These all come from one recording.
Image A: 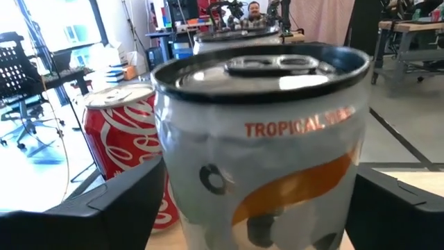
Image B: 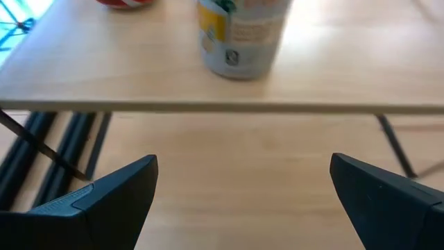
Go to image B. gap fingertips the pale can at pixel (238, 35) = 7 centimeters
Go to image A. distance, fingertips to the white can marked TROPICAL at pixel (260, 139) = 6 centimeters
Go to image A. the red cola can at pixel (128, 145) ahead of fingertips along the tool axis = 4 centimeters
